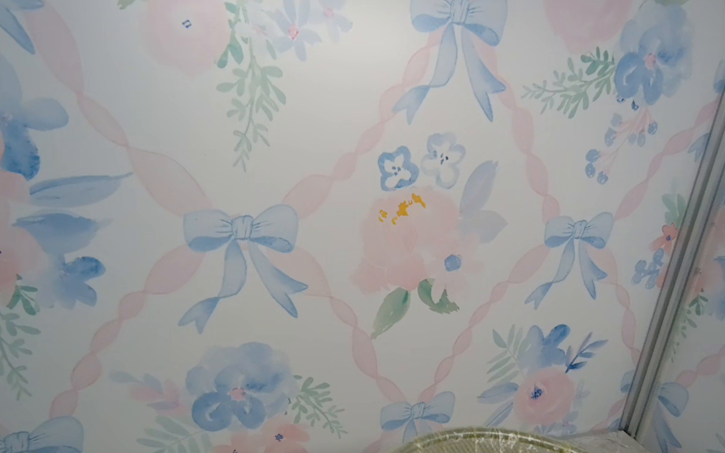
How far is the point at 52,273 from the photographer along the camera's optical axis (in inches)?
19.35

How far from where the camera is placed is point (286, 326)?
585 millimetres

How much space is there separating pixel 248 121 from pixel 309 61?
10.3 cm

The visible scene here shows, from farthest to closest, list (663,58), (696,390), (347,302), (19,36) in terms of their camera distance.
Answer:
(696,390) > (663,58) > (347,302) > (19,36)

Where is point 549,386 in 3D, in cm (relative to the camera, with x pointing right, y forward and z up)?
(36.9, 74.9, -29.6)

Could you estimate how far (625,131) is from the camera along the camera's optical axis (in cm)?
67.1

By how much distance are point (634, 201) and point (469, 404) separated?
0.447 meters

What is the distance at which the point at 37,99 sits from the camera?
46.4cm

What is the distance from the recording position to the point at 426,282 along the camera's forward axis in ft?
2.096

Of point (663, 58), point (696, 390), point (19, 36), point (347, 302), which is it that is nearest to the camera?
point (19, 36)

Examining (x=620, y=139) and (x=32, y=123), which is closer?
(x=32, y=123)

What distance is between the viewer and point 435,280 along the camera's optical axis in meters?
0.642

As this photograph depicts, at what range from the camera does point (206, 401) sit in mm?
568

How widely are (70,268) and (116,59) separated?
0.229 m

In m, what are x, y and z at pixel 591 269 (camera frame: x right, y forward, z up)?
(0.416, 0.715, -0.075)

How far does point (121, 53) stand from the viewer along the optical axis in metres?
0.481

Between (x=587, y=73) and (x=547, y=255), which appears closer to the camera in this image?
(x=587, y=73)

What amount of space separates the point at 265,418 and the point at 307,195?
321 millimetres

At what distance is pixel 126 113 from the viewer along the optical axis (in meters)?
0.490

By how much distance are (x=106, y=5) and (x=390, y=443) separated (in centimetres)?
68.2

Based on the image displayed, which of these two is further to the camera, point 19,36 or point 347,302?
point 347,302

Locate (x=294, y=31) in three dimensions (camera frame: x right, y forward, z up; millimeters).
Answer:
(-80, 531, 214)

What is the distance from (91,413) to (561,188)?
75.6cm
